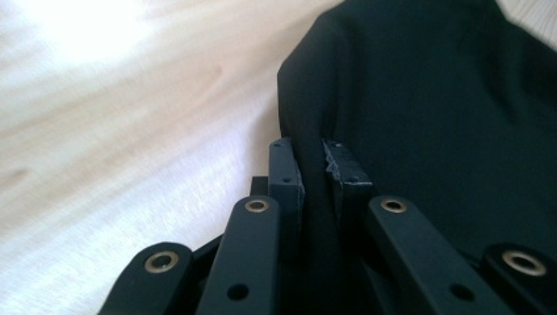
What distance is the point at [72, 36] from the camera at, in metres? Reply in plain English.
The point at [72, 36] appears at a camera distance of 0.148 metres.
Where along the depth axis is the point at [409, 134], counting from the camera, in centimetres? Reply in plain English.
From where the picture was taken, the point at [409, 134] is about 18.1 centimetres away.
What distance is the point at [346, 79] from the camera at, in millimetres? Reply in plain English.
From where the picture was taken, the point at [346, 79] is about 175 millimetres away.
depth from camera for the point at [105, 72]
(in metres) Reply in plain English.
The point at [105, 72] appears at a camera distance of 0.144 metres.
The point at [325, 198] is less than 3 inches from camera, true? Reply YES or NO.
NO
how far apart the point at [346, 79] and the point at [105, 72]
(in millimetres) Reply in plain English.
The point at [105, 72] lies at a distance from the point at [346, 79] of about 133 millimetres.
